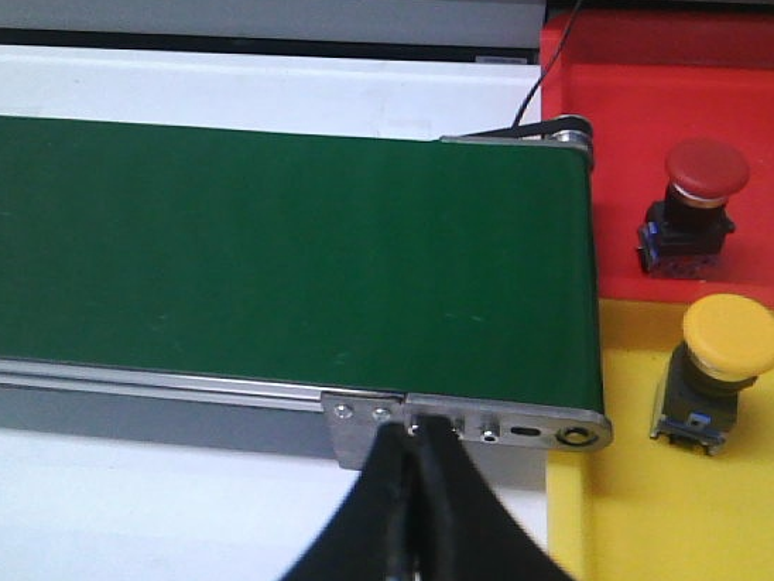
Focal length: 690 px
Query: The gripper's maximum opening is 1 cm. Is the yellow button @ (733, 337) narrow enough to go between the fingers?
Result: no
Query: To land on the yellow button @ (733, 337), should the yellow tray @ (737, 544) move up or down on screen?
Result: up
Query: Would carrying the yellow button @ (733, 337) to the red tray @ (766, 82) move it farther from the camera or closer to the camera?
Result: farther
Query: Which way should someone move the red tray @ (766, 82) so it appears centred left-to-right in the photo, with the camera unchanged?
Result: left
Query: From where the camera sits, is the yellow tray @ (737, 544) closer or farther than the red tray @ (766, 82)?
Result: closer
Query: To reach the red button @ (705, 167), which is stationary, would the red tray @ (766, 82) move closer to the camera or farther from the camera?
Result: closer
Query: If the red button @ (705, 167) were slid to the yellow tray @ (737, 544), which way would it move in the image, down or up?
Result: down
